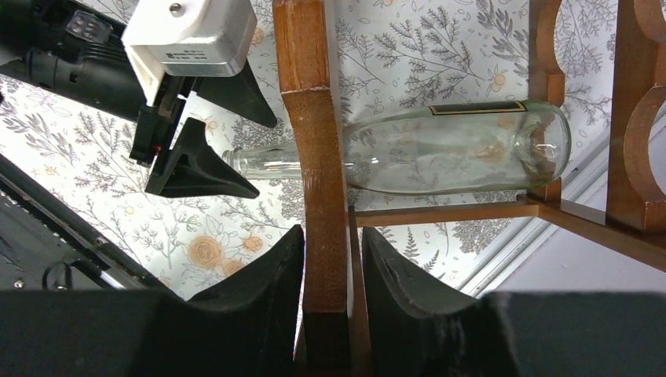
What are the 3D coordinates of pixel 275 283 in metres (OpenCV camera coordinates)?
(-0.015, 0.023, 0.085)

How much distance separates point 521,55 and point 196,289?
0.436 meters

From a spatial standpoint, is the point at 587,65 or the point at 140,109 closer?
the point at 140,109

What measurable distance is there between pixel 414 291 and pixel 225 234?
0.338 metres

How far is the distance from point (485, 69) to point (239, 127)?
0.864 ft

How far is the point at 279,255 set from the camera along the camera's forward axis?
0.348 ft

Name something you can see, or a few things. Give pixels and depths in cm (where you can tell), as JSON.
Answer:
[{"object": "rack", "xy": [314, 117], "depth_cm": 9.8}, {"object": "bottle", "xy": [455, 150]}]

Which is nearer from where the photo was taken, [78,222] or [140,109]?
[140,109]

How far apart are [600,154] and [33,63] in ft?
1.583

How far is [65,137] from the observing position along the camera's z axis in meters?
0.367

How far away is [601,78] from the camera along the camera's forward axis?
1.127 feet

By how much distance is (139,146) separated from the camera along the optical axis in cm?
23.5

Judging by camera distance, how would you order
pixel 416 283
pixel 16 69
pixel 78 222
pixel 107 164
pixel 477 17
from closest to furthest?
pixel 416 283 < pixel 16 69 < pixel 477 17 < pixel 107 164 < pixel 78 222

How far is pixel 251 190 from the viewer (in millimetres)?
285

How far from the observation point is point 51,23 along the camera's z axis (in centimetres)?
18.0

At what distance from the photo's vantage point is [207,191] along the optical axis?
272 millimetres

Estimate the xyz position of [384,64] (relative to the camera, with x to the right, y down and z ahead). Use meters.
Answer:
(0.049, -0.131, 0.348)

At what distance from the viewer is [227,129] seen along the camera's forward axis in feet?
1.192
